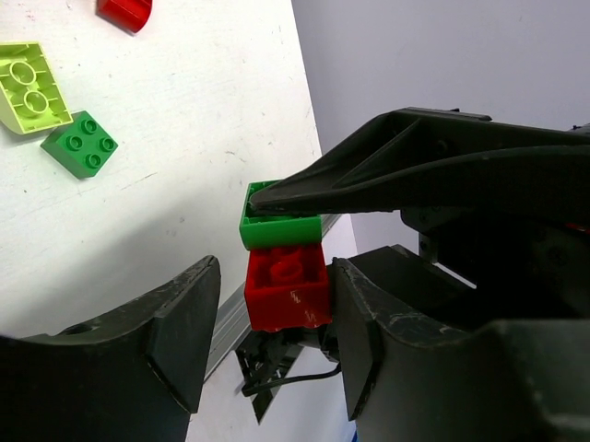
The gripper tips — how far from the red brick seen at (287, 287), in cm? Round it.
Around 2 centimetres to the red brick seen at (287, 287).

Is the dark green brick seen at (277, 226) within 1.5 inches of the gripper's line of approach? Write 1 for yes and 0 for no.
1

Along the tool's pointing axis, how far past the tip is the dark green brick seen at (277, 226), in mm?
Close to 8 millimetres.

